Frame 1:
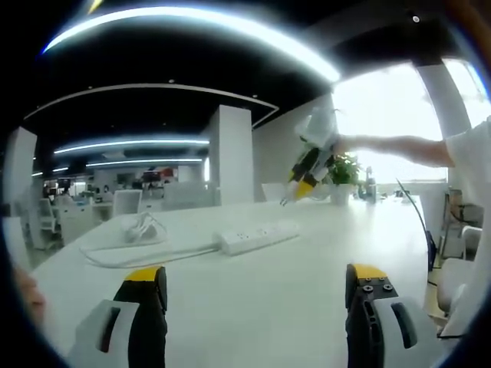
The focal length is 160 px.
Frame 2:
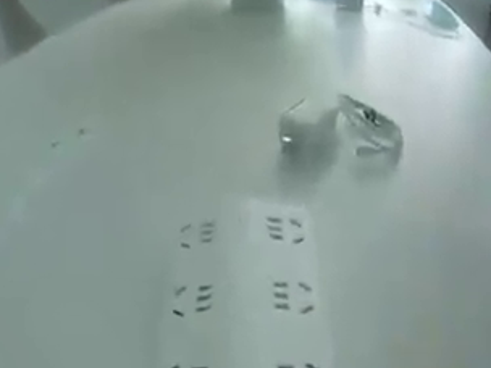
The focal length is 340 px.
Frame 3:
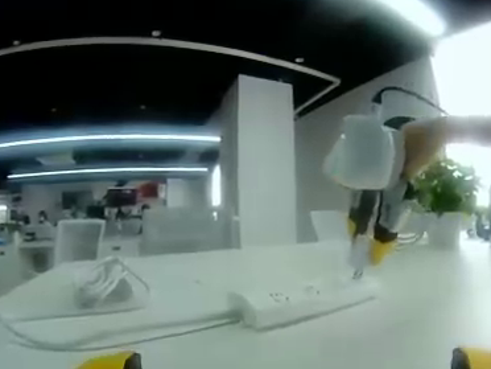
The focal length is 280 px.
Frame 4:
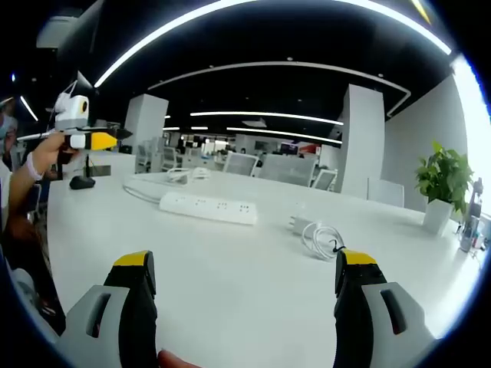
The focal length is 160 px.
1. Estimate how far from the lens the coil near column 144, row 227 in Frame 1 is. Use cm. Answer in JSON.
{"result_cm": 36.6}
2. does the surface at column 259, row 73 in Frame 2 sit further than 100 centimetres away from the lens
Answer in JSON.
{"result": false}
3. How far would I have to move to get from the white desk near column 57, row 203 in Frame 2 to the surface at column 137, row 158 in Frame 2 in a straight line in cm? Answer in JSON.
{"result_cm": 8.7}
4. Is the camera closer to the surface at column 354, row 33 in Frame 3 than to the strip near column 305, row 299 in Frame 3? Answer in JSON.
{"result": false}
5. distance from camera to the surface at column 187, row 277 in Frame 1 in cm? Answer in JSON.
{"result_cm": 20.2}
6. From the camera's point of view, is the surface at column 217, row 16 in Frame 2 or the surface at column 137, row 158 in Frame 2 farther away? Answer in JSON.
{"result": "surface at column 217, row 16 in Frame 2"}
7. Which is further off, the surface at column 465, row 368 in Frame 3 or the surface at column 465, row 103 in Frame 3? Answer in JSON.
{"result": "surface at column 465, row 103 in Frame 3"}
